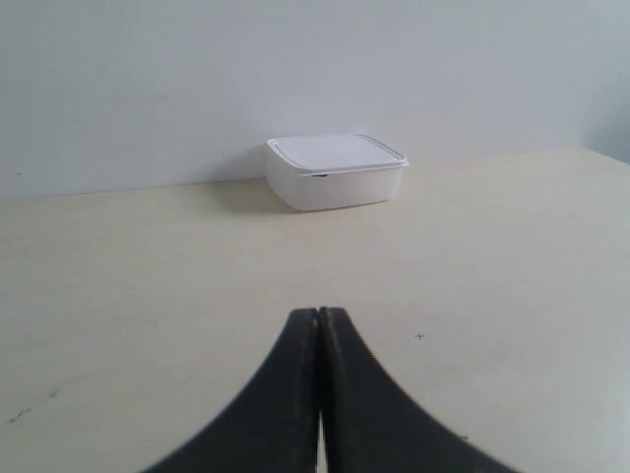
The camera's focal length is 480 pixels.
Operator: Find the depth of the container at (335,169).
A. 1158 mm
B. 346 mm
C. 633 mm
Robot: C
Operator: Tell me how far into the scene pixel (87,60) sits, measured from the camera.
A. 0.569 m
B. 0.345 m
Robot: A
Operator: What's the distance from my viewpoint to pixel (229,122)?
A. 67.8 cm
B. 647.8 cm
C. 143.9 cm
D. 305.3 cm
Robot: A
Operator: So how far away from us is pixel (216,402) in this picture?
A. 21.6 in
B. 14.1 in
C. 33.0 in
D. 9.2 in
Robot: B
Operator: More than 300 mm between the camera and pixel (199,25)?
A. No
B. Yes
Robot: B
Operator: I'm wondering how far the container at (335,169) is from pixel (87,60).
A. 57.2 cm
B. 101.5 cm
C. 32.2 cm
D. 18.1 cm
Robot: C
